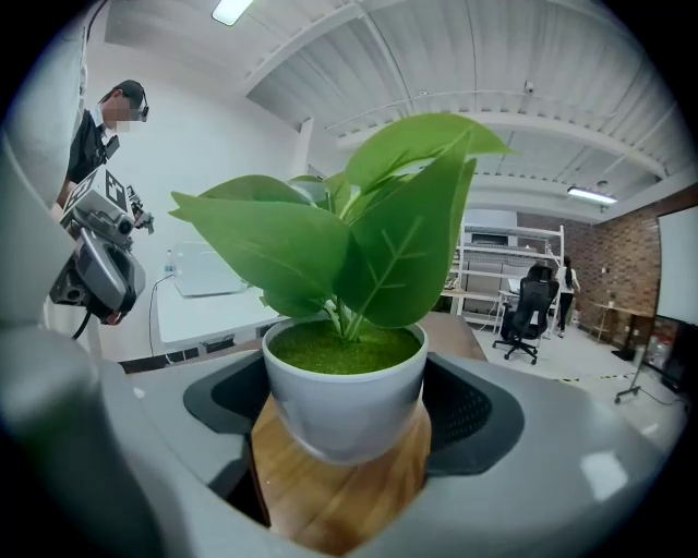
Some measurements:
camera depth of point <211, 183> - 111.8 cm
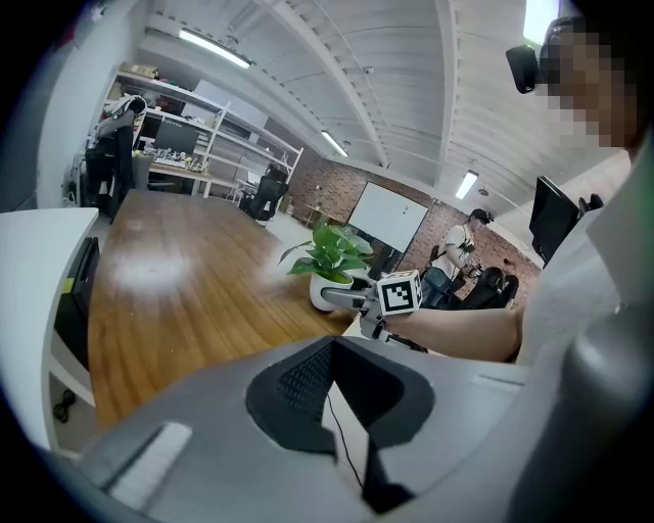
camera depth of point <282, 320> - 29.6 cm
